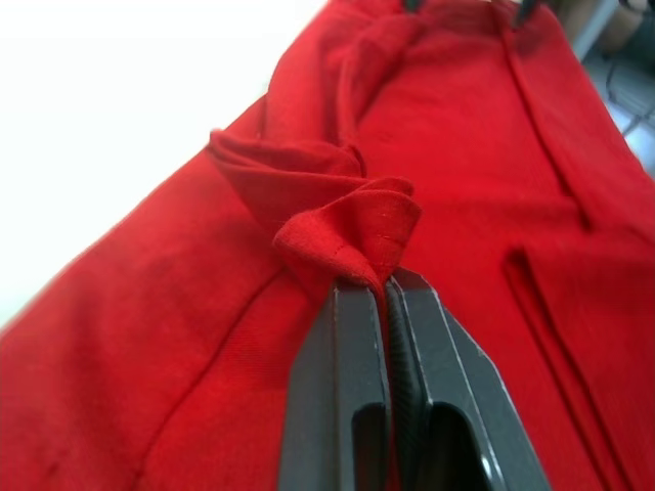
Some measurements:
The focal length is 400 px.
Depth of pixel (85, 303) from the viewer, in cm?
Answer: 11 cm.
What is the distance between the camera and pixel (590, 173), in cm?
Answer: 16 cm.
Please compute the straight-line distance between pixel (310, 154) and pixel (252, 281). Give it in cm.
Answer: 5 cm.
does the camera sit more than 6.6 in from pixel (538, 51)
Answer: Yes.
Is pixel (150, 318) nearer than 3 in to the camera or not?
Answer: No.
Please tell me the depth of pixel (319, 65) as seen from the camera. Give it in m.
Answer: 0.20 m.
